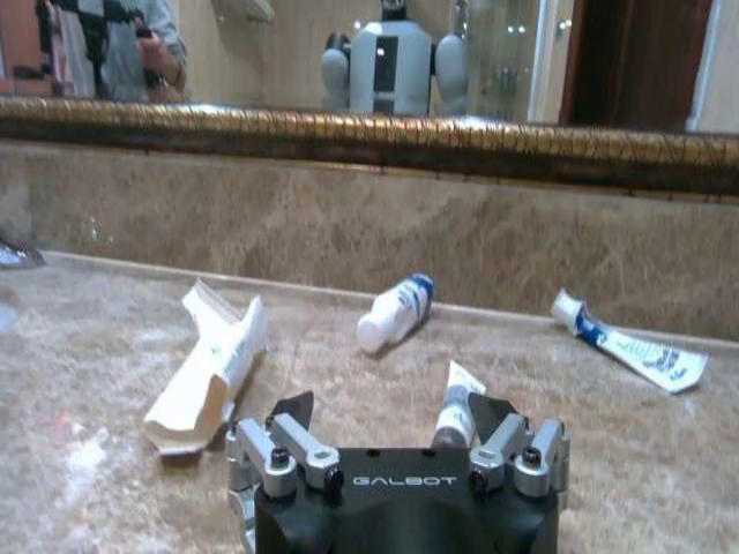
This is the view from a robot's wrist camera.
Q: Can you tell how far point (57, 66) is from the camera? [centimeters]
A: About 135.1 centimeters from the camera.
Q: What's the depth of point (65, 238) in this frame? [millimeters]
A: About 590 millimeters from the camera.
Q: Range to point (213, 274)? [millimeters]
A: It's roughly 553 millimeters from the lens.
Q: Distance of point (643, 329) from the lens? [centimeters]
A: Somewhere near 46.4 centimeters.
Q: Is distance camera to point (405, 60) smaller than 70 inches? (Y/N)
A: Y
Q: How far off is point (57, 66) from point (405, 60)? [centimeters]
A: The distance is about 124.9 centimeters.
